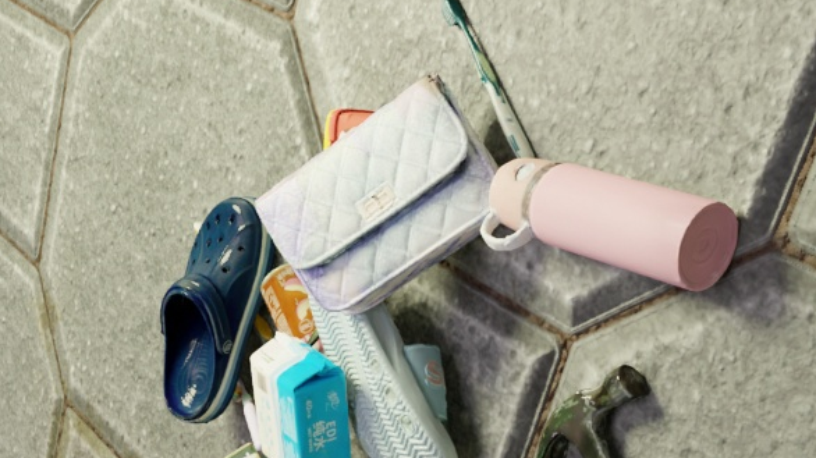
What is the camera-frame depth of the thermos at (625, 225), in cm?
96.5
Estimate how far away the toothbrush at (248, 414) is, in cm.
134.3
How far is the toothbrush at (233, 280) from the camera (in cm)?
142.4
